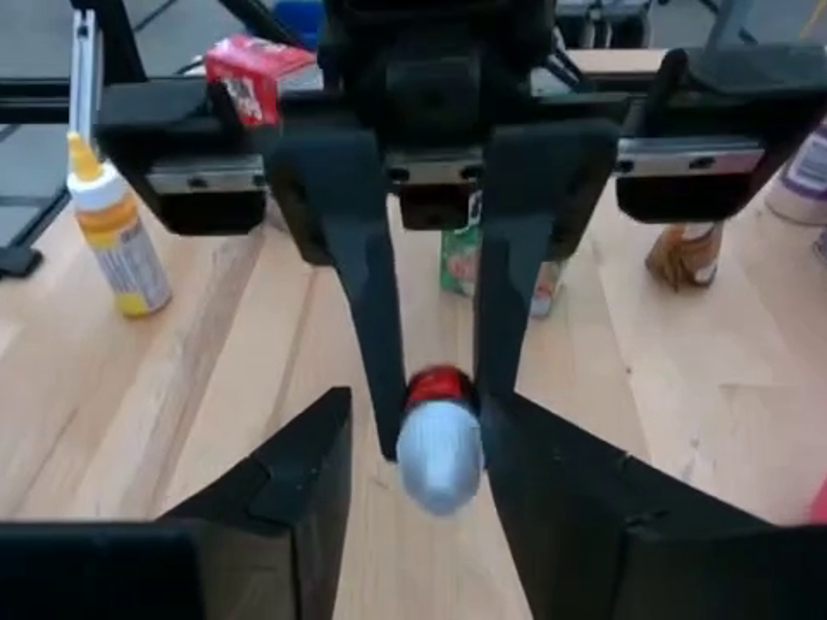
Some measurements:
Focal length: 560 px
In a photo editor, should I drag the yellow cap seen at (80, 154) right or left to bring it horizontally closer to the white cap seen at (440, 457)? -> right
Which direction should a lid resting on the yellow cap seen at (80, 154) be shifted in the image to cover the white cap seen at (440, 457) instead, left or right? -> right
Which direction should the white cap seen at (440, 457) be pushed, away from the camera or toward the camera, so it ends up the same distance from the lens as the yellow cap seen at (80, 154)? -> away from the camera
